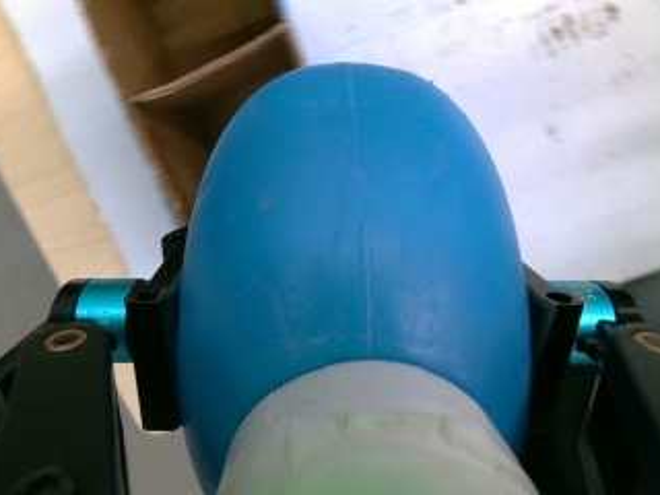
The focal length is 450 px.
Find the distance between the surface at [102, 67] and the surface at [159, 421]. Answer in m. 0.391 metres
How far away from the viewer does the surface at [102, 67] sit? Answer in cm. 37.9 centimetres
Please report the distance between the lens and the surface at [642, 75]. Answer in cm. 40.5 centimetres
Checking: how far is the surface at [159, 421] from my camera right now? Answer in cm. 8.5 centimetres
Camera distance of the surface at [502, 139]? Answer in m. 0.411 metres
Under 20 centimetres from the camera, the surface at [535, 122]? no
